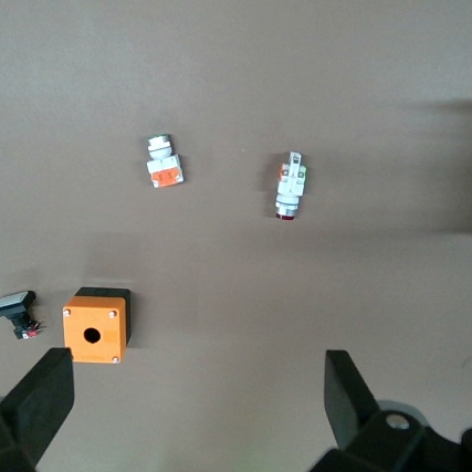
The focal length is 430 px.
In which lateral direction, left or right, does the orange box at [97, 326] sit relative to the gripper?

Left.

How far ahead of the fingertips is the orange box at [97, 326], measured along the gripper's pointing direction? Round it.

0.37 m.

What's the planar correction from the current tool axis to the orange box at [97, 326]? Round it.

Left 0.15 m, then down 0.11 m.

